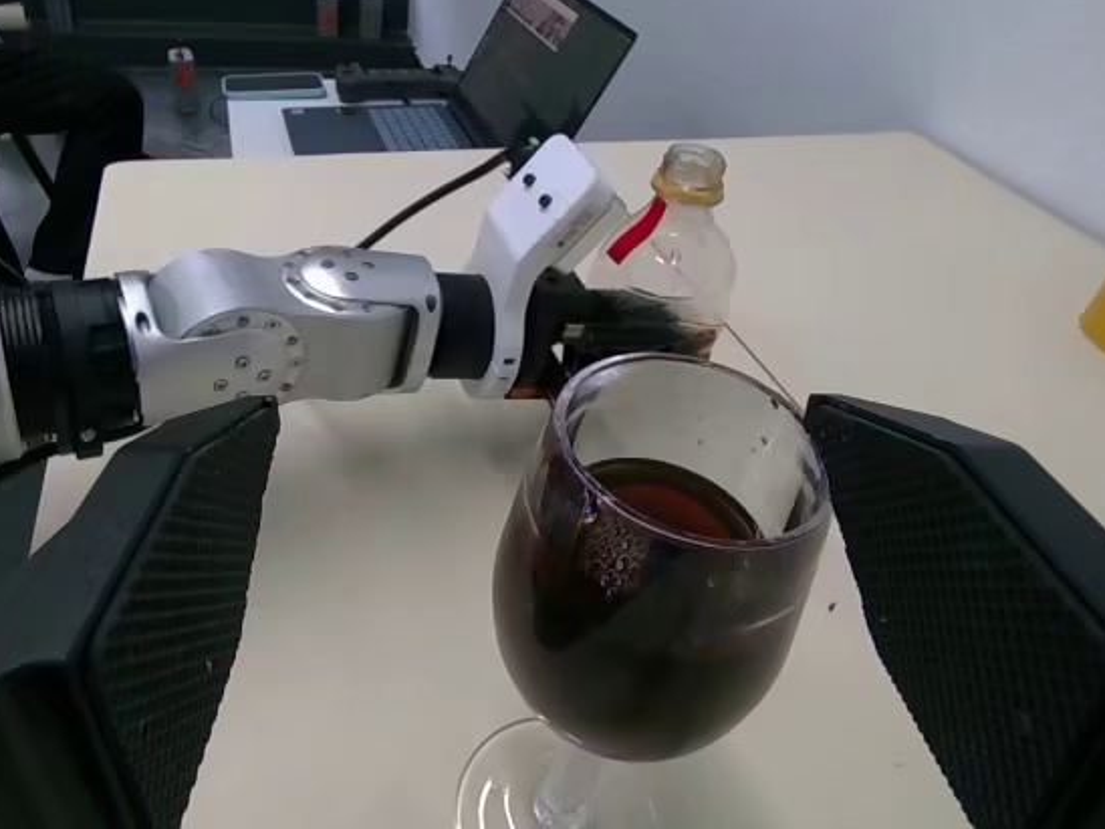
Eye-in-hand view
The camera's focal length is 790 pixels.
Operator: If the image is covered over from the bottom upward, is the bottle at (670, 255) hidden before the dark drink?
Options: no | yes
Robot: no
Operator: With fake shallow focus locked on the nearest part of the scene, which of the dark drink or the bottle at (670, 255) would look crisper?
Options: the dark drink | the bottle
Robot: the dark drink
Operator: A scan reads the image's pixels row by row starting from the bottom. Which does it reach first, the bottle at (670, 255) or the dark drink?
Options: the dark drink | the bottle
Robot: the dark drink
